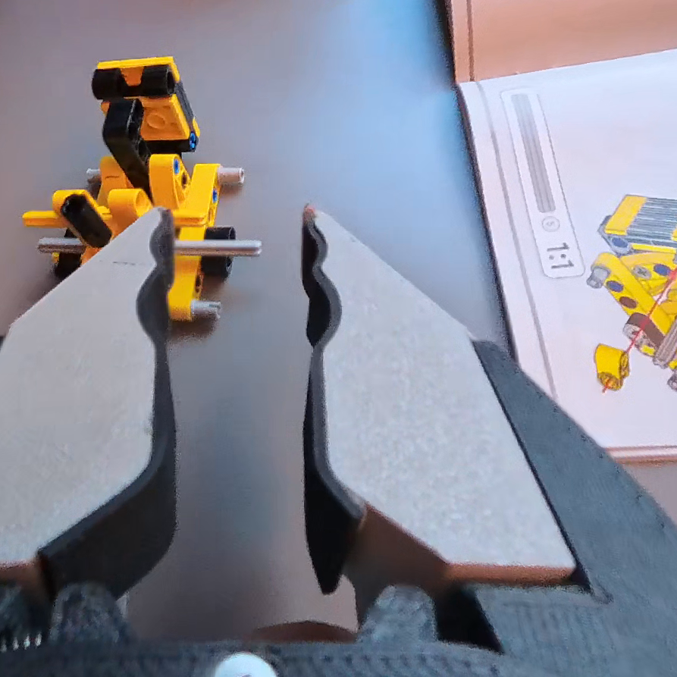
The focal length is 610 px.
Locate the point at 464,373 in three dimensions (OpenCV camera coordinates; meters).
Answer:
(0.017, 0.004, 0.093)

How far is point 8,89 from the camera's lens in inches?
8.71

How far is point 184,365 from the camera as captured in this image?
0.573ft

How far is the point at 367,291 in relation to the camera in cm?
10.7

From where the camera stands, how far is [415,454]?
80mm

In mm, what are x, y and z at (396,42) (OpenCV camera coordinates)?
(19, -105, 211)

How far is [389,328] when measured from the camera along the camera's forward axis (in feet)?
0.326

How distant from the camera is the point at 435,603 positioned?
7.0cm

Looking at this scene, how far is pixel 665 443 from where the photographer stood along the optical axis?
159mm

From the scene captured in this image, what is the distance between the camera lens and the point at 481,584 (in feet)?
0.226

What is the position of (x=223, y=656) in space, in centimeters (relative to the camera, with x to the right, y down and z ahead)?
(-1.0, 2.7, 5.4)

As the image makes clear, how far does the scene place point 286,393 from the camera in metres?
0.170
